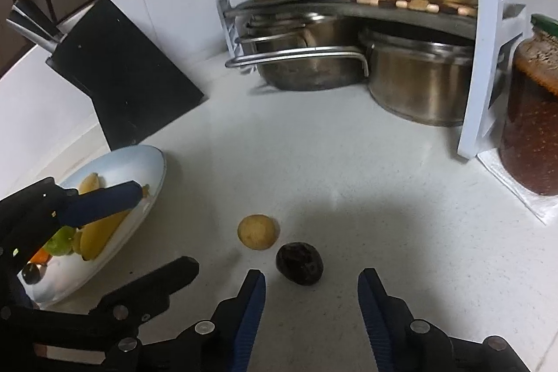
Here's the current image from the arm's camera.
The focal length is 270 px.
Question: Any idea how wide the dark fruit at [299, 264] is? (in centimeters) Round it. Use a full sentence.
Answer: The physical width of the dark fruit at [299, 264] comes out to 3 cm.

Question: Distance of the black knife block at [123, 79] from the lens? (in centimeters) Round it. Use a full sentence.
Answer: The black knife block at [123, 79] lies at roughly 27 cm from the camera.

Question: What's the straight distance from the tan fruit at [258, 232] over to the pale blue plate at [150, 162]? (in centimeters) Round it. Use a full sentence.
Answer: The segment joining the tan fruit at [258, 232] and the pale blue plate at [150, 162] has a length of 18 cm.

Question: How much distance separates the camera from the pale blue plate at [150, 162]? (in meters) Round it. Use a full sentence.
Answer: The distance from the camera to the pale blue plate at [150, 162] is 0.26 m.

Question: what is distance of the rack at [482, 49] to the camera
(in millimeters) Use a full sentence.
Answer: The camera is separated from the rack at [482, 49] by 128 mm.

